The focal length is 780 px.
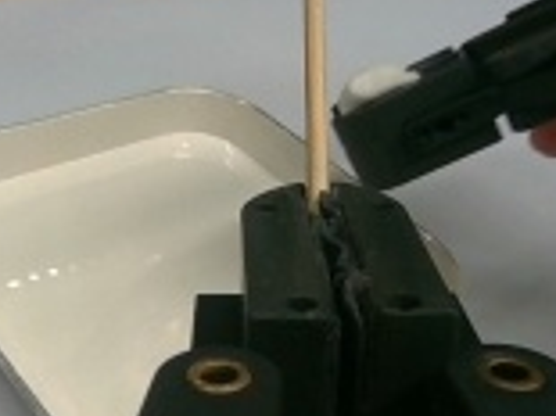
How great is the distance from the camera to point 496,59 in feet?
0.65

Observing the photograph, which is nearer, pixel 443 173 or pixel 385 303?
pixel 385 303

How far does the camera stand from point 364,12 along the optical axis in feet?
1.57

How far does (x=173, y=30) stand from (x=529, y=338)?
24.2 cm

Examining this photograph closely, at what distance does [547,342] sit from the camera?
10.80 inches

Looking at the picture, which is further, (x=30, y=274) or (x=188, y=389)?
(x=30, y=274)

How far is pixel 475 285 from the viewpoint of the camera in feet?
0.95

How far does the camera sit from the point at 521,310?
0.28m

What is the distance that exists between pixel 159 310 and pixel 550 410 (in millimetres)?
189

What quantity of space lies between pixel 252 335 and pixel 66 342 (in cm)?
16.2

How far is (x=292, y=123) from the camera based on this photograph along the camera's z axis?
35.7 cm

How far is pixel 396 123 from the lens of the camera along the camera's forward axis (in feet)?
0.69

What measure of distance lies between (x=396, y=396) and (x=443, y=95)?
0.460 feet

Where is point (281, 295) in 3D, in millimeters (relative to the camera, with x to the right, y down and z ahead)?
(0, 9, 82)

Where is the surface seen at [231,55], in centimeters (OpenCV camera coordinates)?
(-2.4, -7.7, 39.9)

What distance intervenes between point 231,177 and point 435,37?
21.2 cm

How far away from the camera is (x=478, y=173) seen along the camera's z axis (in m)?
0.35

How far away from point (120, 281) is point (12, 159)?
2.67 inches

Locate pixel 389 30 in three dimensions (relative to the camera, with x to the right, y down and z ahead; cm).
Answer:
(6.5, -10.4, 46.6)

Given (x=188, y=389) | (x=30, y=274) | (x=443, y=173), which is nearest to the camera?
(x=188, y=389)

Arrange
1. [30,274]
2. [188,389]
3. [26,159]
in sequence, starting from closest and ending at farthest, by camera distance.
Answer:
[188,389] → [30,274] → [26,159]

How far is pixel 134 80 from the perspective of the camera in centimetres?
36.0
